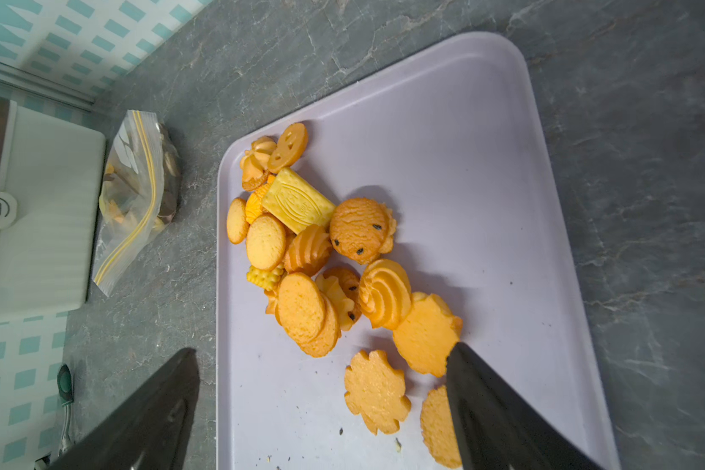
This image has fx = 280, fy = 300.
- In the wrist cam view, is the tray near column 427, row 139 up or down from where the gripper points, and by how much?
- Up 0.041 m.
